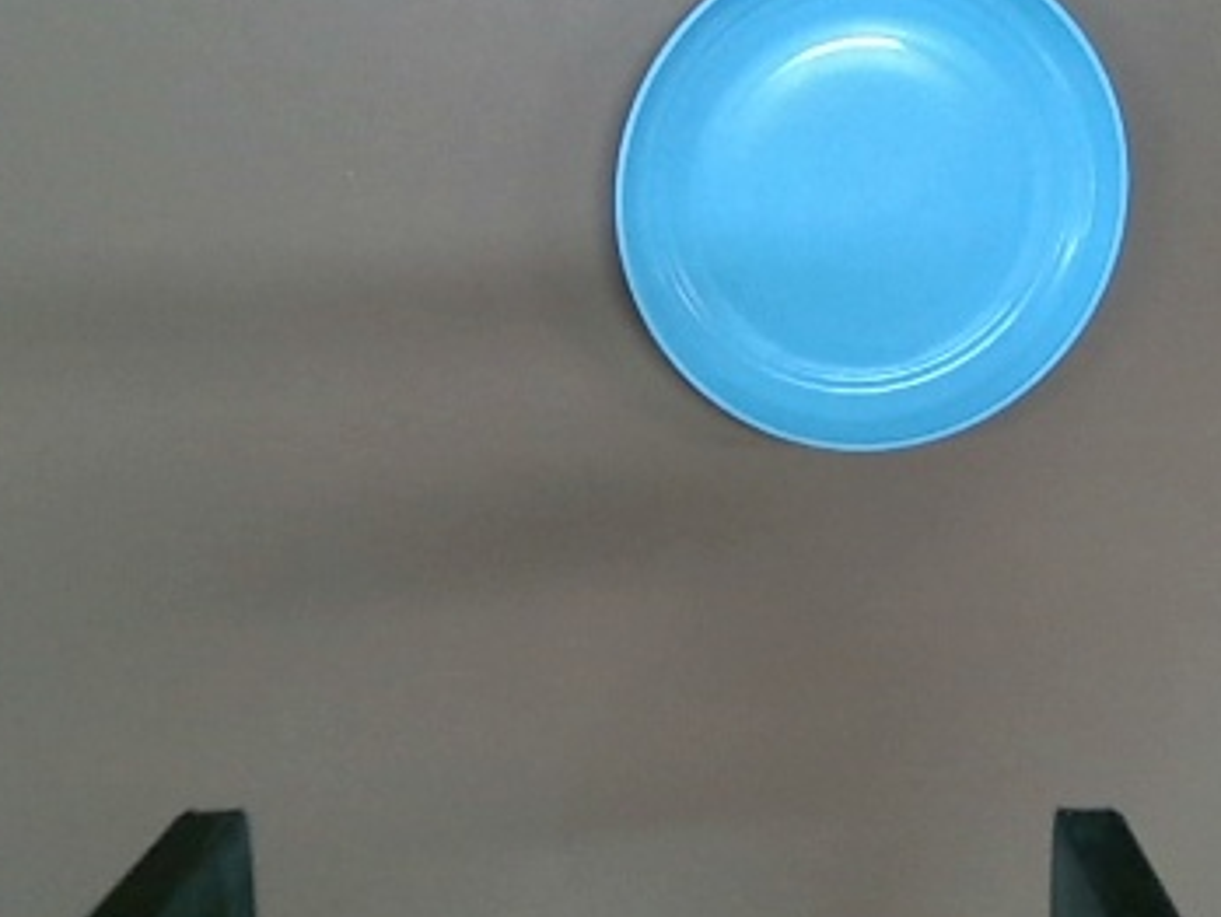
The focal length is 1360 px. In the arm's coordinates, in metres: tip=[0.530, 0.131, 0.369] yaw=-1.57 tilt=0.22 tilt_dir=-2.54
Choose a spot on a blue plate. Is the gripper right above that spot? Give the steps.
Blue plate: pixel (876, 145)
Spot straight below the gripper: (593, 233)
Offset right in the picture ≈ 0.111 m
Offset up in the picture ≈ 0.031 m
Picture right, in the arm's axes = (cos(yaw), sin(yaw)) = (cos(-1.57), sin(-1.57)) = (0.001, -1.000)
Picture up, in the arm's axes = (-sin(yaw), cos(yaw)) = (1.000, 0.001)
Move = offset right · picture right + offset up · picture up = 0.111 · (0.001, -1.000) + 0.031 · (1.000, 0.001) = (0.031, -0.111) m
Goal = tip + move = (0.530, 0.131) + (0.031, -0.111) = (0.561, 0.020) m
Length of the move = √(0.031² + (-0.111)²) = 0.115 m
Lined up (within 0.02 m)? 0.115 ≥ 0.02, so no
